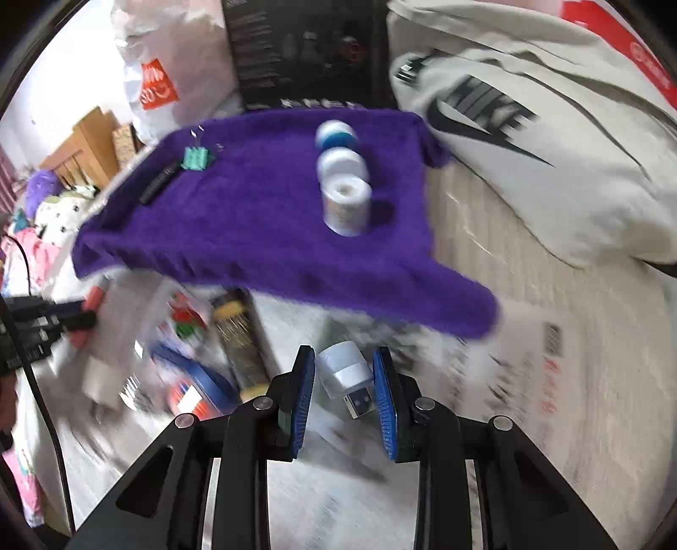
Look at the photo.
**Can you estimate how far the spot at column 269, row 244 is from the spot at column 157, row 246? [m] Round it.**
The actual distance between the spot at column 157, row 246 and the spot at column 269, row 244 is close to 0.08 m.

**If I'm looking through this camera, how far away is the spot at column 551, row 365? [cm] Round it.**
The range from the camera to the spot at column 551, row 365 is 12 cm.

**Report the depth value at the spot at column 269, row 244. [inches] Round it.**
In this image, the depth of the spot at column 269, row 244 is roughly 7 in.

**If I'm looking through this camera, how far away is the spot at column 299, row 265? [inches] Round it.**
Relative to the camera, the spot at column 299, row 265 sits at a depth of 5 in.

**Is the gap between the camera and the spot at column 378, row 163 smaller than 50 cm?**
Yes.

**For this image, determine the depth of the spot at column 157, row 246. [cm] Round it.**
The estimated depth of the spot at column 157, row 246 from the camera is 14 cm.

